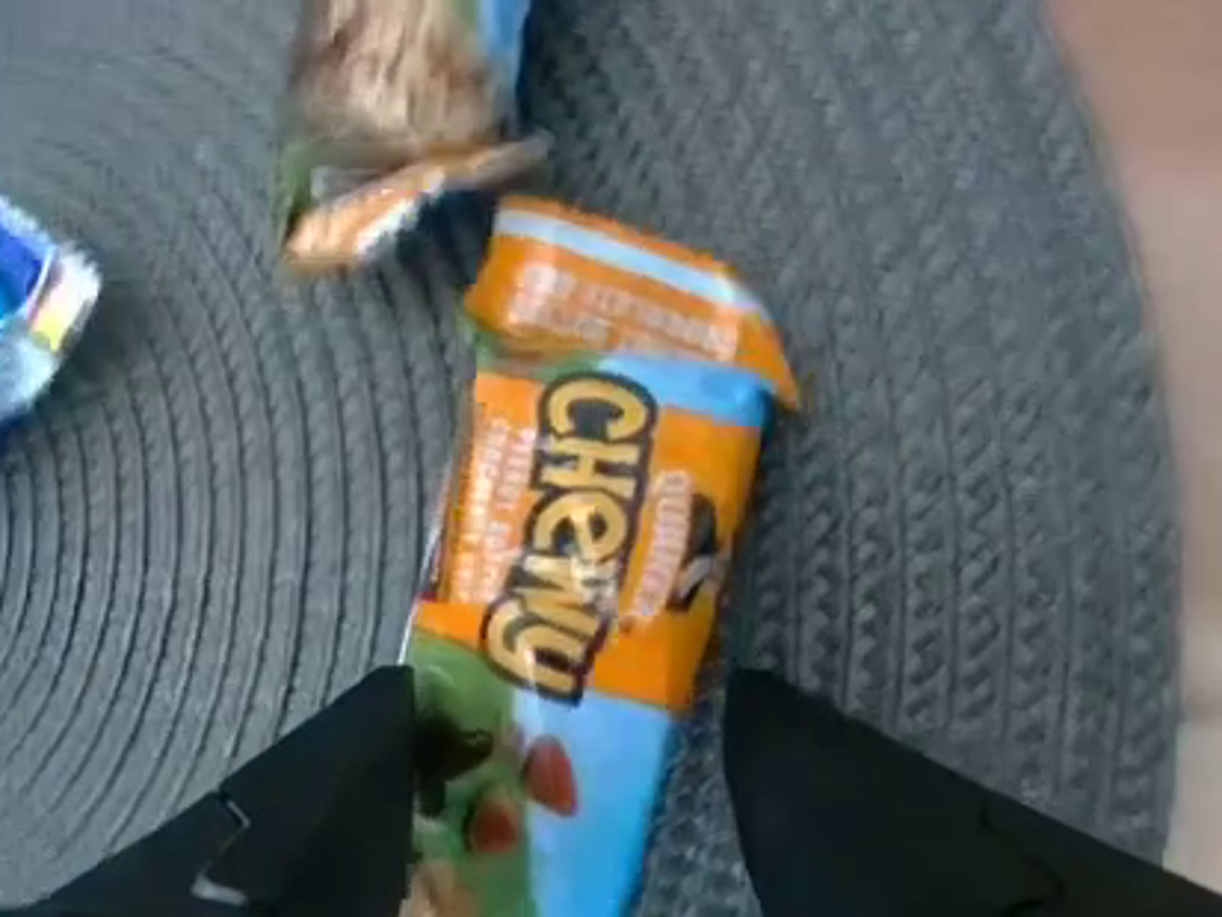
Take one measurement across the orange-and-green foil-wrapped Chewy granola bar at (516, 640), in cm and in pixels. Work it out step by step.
Actual size ≈ 3.3 cm
Edge pixels: (409, 622), (701, 673)
Size in the image = √((701 - 409)² + (673 - 622)²) = 296 px
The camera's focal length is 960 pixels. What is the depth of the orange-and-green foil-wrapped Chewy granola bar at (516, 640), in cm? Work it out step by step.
Depth = focal length · actual size / size in the image = 960 · 3.3 / 296 = 10.7 cm
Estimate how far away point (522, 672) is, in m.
0.104
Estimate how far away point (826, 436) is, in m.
0.120
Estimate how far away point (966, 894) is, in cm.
6.1
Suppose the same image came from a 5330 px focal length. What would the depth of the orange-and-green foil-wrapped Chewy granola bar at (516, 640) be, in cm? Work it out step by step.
Depth = focal length · actual size / size in the image = 5330 · 3.3 / 296 = 59.4 cm
